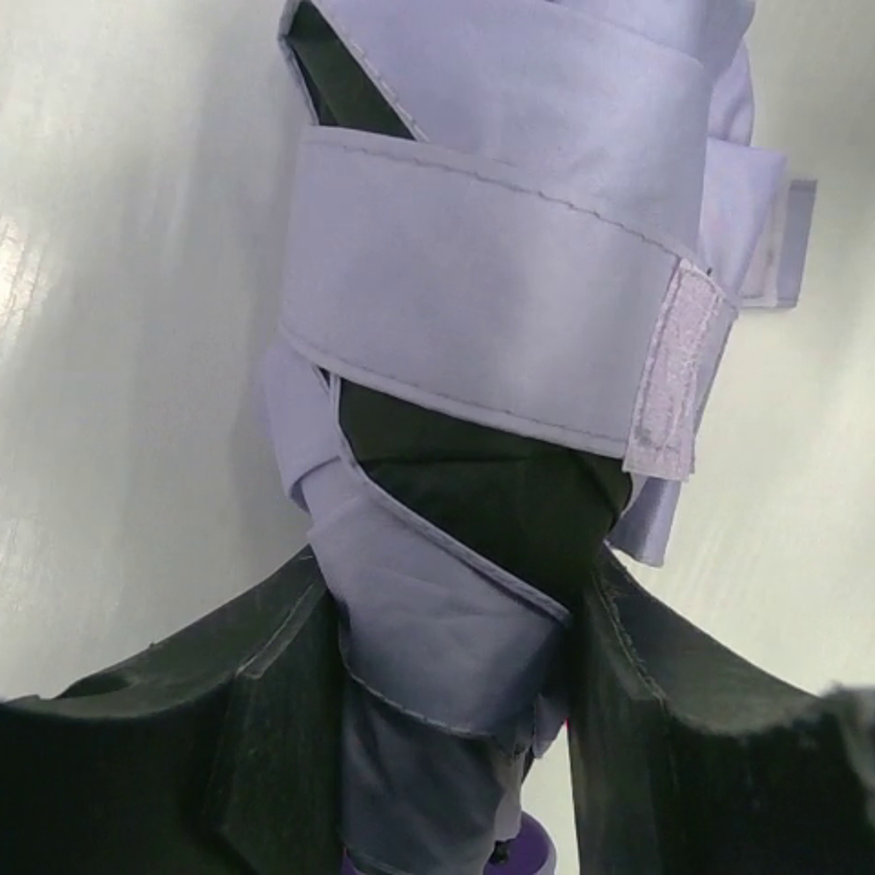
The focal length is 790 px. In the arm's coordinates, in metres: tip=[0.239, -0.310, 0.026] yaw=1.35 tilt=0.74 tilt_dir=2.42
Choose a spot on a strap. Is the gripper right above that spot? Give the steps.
Strap: at (496, 310)
Going straight down, the gripper lands at: (436, 502)
Error right in the image ≈ -0.012 m, ignoring height (the point only appears right of the landing spot because of the viewpoint)
Error up in the image ≈ 0.045 m
Image right, in the arm's axes = (cos(yaw), sin(yaw)) = (cos(1.35), sin(1.35)) = (0.219, 0.976)
Image up, in the arm's axes = (-sin(yaw), cos(yaw)) = (-0.976, 0.219)
Move = error right × image right + error up × image up = -0.012 × (0.219, 0.976) + 0.045 × (-0.976, 0.219) = (-0.047, -0.002) m
Goal = tip + move = (0.239, -0.310) + (-0.047, -0.002) = (0.192, -0.312) m
Distance to move = √((-0.047)² + (-0.002)²) = 0.047 m
Lined up (within 0.02 m)? 0.047 ≥ 0.02, so no
